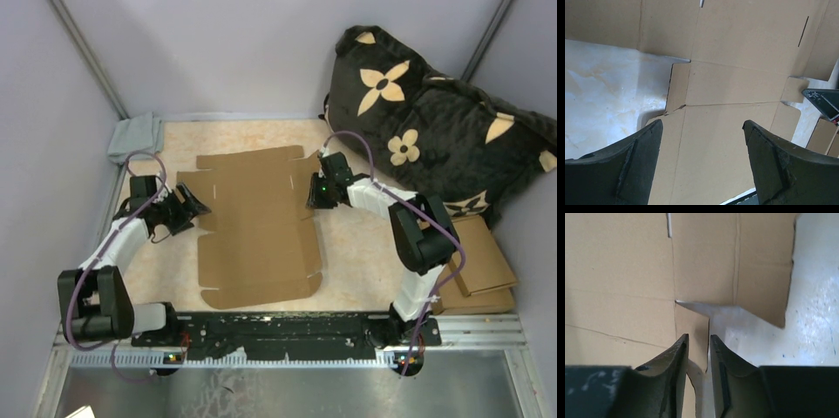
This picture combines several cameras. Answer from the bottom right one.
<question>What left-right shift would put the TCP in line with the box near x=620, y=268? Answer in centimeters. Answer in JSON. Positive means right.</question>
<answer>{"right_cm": -8.9}</answer>
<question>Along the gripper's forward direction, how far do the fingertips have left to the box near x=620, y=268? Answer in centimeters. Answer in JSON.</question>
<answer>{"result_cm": 8.6}</answer>
